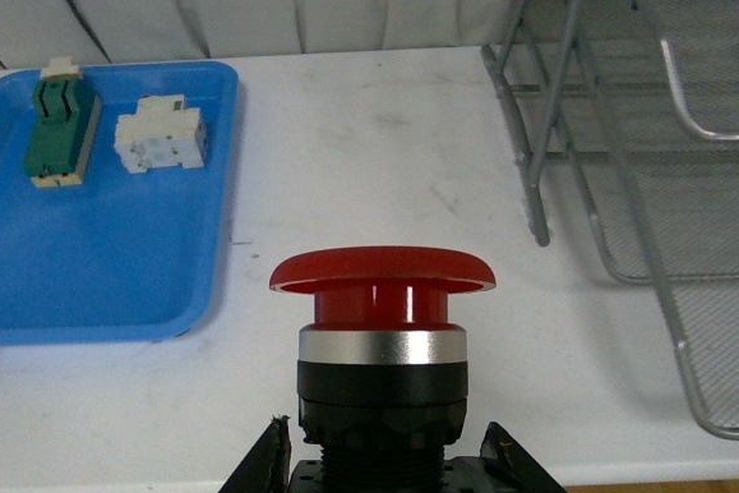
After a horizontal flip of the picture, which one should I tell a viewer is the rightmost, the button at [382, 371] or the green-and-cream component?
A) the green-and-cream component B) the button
A) the green-and-cream component
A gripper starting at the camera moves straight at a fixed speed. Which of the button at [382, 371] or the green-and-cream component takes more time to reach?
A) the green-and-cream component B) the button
A) the green-and-cream component
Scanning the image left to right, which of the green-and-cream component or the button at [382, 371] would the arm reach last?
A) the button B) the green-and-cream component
A) the button
